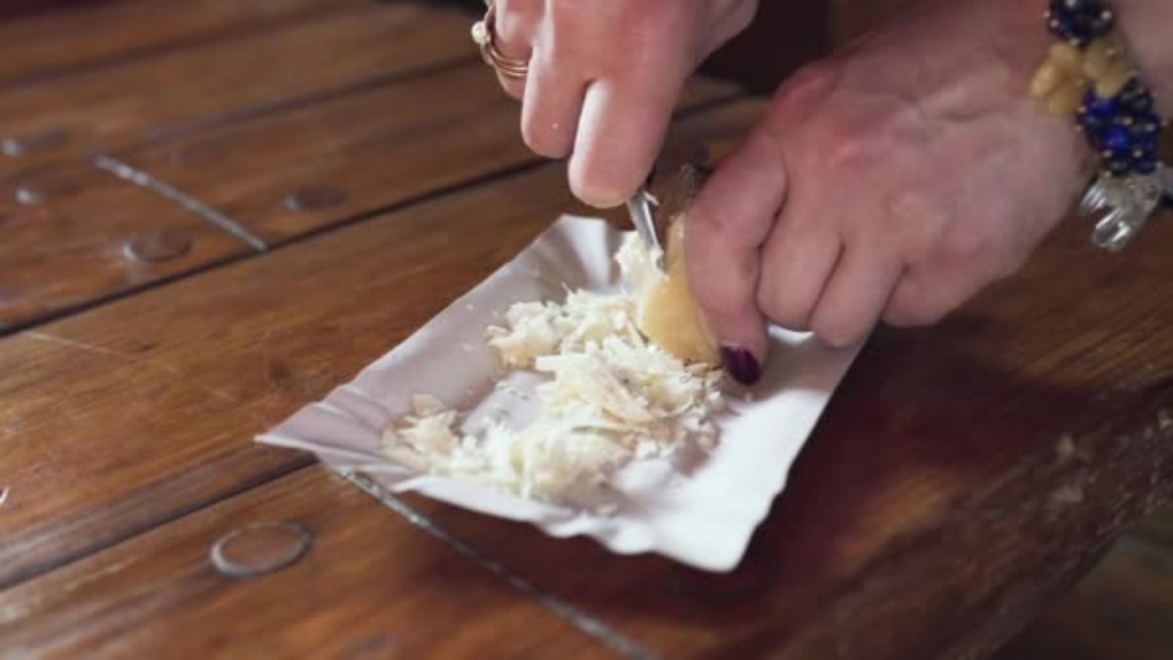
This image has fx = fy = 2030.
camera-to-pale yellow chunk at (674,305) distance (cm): 67.6
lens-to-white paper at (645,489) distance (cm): 61.1
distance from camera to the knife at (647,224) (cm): 68.2
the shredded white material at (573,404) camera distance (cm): 65.1
